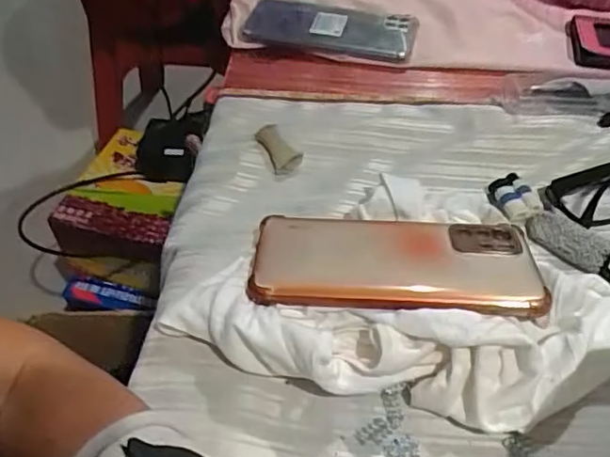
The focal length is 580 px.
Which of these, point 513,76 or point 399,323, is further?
point 513,76

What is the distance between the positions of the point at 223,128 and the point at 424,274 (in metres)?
0.226

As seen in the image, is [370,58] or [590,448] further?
[370,58]

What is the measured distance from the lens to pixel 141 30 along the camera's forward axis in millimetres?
847

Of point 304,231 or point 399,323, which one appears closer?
point 399,323

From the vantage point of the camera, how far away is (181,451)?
239 millimetres

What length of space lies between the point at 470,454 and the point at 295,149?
0.251m

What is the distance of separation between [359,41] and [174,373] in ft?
1.223

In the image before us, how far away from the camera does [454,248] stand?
341mm

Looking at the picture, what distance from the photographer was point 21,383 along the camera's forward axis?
0.266m

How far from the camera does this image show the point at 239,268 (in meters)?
0.344

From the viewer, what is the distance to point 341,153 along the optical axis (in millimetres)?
450

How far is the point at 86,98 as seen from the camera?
90.9cm

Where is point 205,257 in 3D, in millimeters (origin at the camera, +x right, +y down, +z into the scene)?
(-64, 18, 369)

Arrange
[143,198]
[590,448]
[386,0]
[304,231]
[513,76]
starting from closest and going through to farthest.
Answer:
[590,448], [304,231], [513,76], [386,0], [143,198]

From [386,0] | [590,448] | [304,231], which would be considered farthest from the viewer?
[386,0]

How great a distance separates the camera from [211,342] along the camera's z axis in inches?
12.31

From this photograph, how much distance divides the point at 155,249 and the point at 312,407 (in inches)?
19.34

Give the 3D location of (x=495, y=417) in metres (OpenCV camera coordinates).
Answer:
(0.096, 0.095, 0.289)

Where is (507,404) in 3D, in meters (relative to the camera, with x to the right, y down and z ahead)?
(0.102, 0.089, 0.290)

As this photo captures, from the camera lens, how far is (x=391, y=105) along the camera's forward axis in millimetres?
494

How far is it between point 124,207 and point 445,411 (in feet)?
2.101

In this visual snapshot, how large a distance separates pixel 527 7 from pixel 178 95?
469 millimetres
